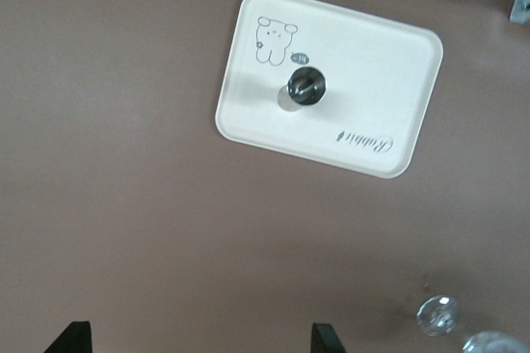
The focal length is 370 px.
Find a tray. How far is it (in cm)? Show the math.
Location: (375, 76)
Endpoints: (228, 58), (426, 108)
Apparent size = sqrt((426 - 228)^2 + (108 - 58)^2) = 204 px
Physical size: about 31.2 cm
Depth = focal length * physical size / apparent size = 370 * 31.2 / 204 = 56.6 cm
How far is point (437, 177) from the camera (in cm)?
58.8
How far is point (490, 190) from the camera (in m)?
0.593
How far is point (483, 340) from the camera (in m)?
0.517
